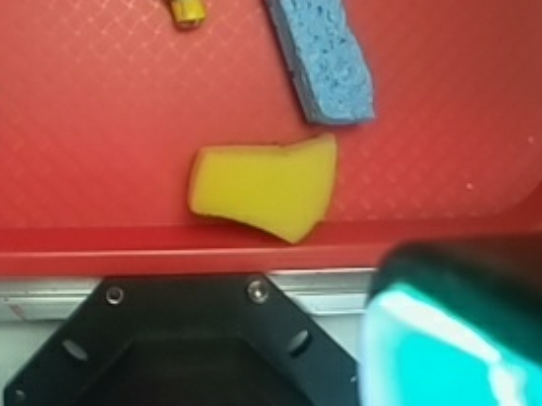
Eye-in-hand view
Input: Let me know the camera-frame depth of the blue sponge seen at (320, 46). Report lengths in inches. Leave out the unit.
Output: 10.9
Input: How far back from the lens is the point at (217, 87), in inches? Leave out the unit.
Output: 11.2
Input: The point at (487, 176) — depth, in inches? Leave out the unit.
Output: 12.4
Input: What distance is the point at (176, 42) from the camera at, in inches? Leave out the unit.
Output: 11.0
